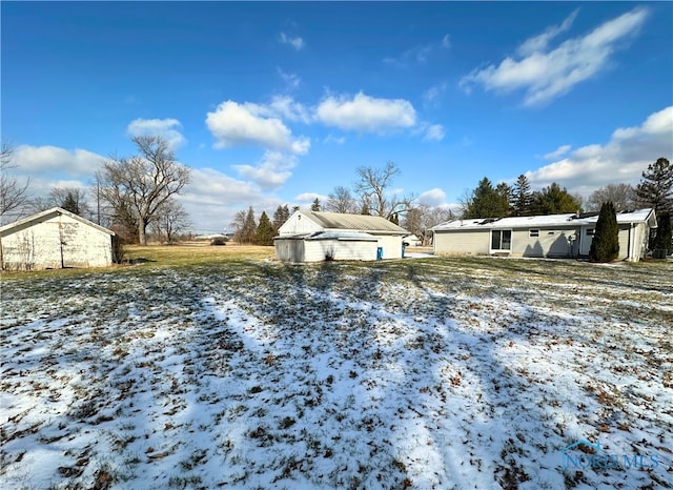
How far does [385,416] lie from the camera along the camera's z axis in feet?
10.5

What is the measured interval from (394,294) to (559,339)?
391cm

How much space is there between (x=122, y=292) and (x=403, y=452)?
28.9 feet

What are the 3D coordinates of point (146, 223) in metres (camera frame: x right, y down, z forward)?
(-26.30, -2.99, 41.84)

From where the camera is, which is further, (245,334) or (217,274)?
(217,274)

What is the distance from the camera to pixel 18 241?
44.7 feet

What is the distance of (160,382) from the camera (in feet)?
12.6

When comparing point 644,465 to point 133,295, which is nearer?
point 644,465

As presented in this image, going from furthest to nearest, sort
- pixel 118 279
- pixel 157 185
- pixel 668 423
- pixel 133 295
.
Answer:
pixel 157 185
pixel 118 279
pixel 133 295
pixel 668 423

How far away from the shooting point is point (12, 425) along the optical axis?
3004 millimetres

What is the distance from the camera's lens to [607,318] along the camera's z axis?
6.27 m

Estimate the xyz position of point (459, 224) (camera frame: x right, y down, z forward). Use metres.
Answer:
(10.35, -1.73, 25.52)

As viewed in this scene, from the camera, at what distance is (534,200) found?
3772cm

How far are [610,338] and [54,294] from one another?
12609 millimetres

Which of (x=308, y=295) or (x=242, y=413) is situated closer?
(x=242, y=413)

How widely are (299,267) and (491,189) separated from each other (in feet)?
102

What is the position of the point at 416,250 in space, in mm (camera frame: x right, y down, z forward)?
(9272, 667, 34812)

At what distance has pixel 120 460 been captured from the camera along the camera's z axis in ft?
8.48

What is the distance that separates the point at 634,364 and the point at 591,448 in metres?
2.42

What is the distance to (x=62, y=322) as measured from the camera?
5.85m

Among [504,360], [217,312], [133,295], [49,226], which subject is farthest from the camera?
[49,226]

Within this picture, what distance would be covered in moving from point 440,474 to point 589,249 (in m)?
22.5

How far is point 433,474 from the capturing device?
8.13 ft
